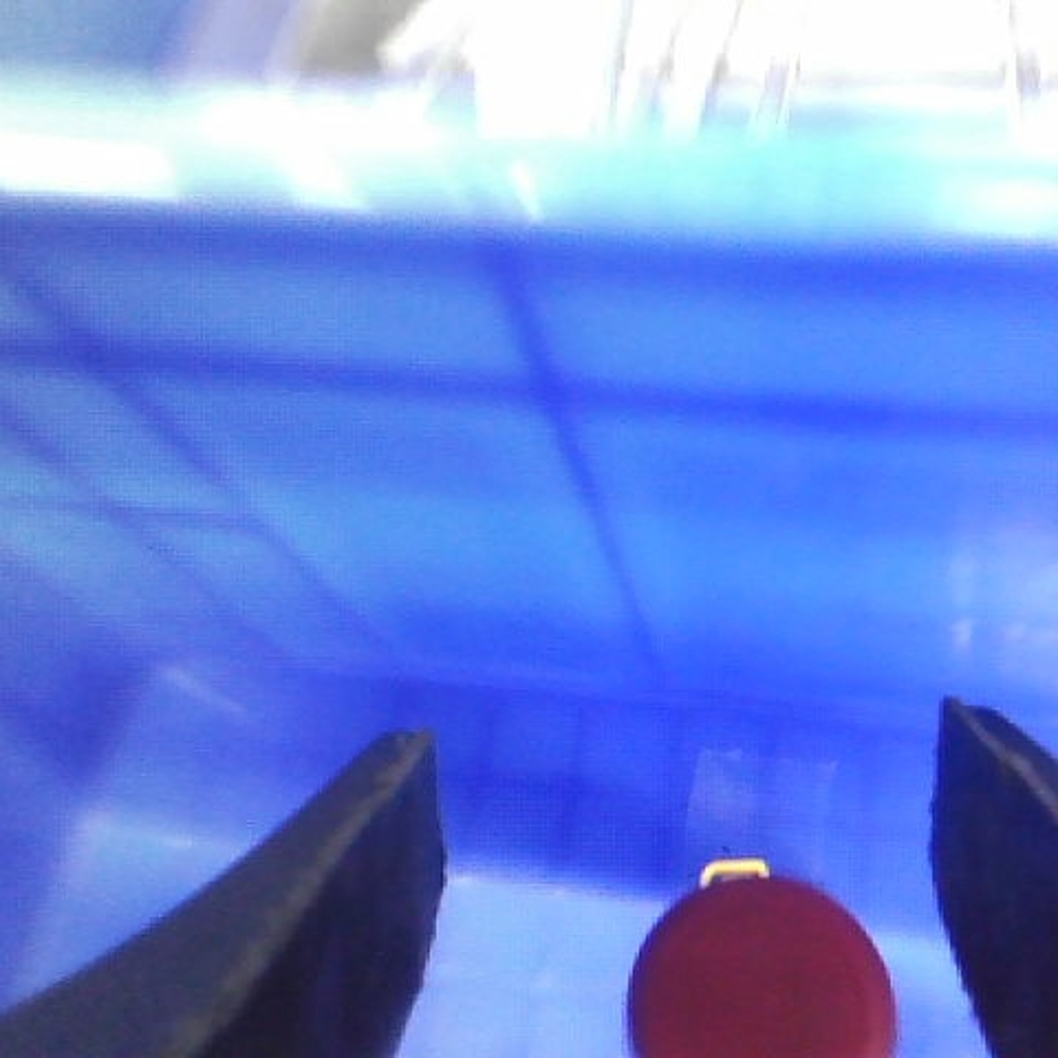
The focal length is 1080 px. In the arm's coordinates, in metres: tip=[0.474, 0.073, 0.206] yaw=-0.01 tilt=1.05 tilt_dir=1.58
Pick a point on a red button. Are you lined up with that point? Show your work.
Red button: pixel (754, 968)
Going straight down, the gripper lands at: (709, 987)
Error right in the image ≈ 0.008 m
Error up in the image ≈ 0.002 m
Image right, in the arm's axes = (cos(yaw), sin(yaw)) = (cos(-0.01), sin(-0.01)) = (1.000, -0.010)
Image up, in the arm's axes = (-sin(yaw), cos(yaw)) = (0.010, 1.000)
Move = error right · image right + error up · image up = 0.008 · (1.000, -0.010) + 0.002 · (0.010, 1.000) = (0.008, 0.002) m
Target = tip + move = (0.474, 0.073) + (0.008, 0.002) = (0.482, 0.075) m
Length of the move = √(0.008² + 0.002²) = 0.008 m
Lined up (within 0.02 m)? 0.008 < 0.02, so yes
